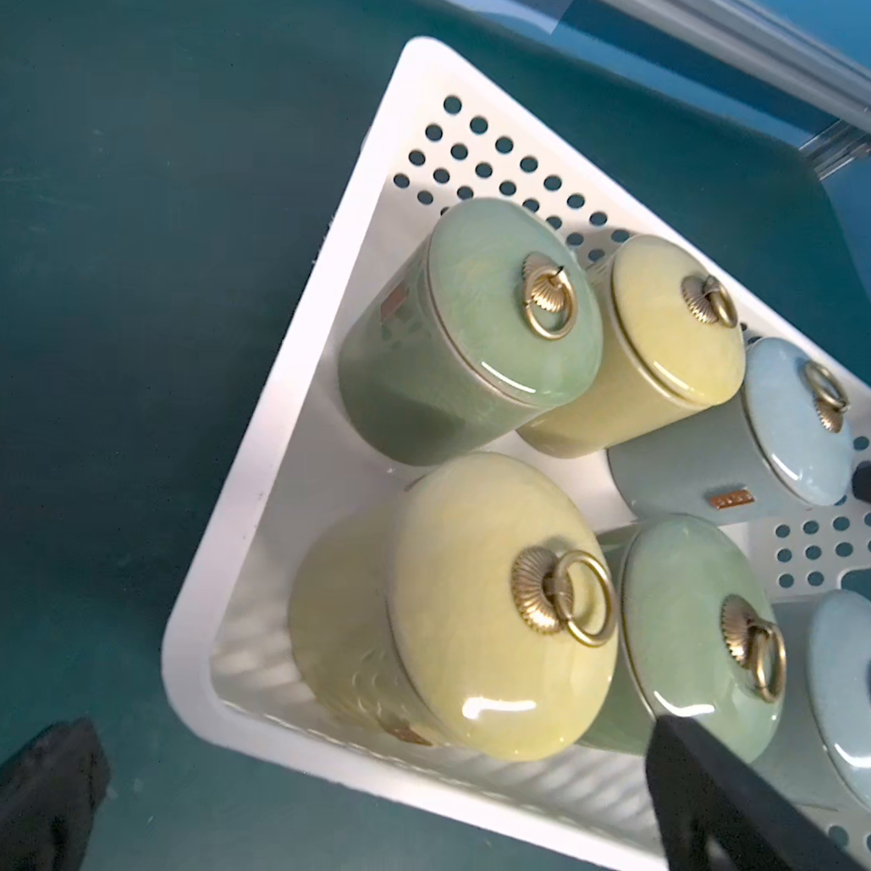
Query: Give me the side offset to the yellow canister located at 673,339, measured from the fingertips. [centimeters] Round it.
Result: 11 right
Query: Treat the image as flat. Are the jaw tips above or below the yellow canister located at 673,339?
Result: below
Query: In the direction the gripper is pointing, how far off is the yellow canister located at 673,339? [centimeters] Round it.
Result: 15
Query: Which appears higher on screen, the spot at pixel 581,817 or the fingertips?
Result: the fingertips
